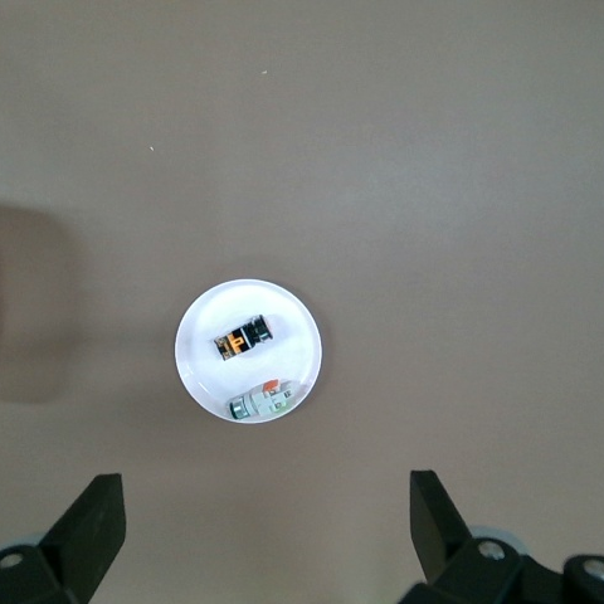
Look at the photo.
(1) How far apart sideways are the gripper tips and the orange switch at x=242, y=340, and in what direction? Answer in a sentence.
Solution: The arm's lateral step to align the jaws with the orange switch at x=242, y=340 is 5.3 centimeters left.
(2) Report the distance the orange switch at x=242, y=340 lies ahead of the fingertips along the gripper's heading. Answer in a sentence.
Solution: The remaining forward travel before the fingers are even with the orange switch at x=242, y=340 is 42.4 centimeters.
